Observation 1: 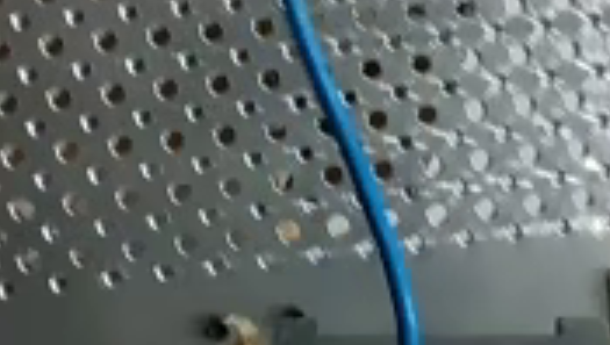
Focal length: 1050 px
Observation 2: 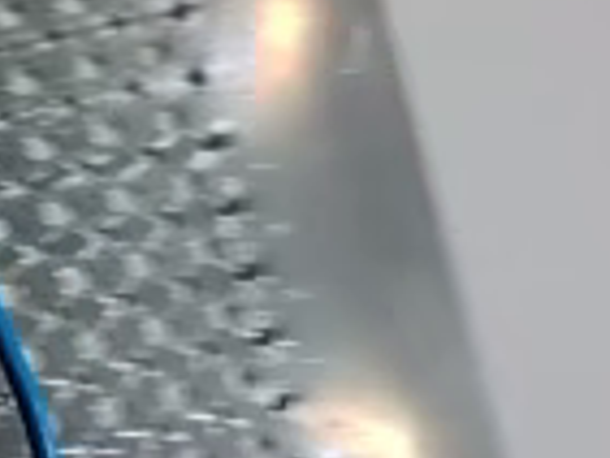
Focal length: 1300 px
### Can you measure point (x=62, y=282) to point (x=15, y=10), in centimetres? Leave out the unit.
8.2

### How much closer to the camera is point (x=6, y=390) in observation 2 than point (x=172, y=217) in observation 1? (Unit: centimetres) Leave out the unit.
5.6

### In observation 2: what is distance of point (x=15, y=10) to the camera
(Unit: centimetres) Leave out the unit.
38.3

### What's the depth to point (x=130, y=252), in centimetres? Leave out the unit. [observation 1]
42.2

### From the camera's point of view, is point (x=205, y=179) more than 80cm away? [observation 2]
no

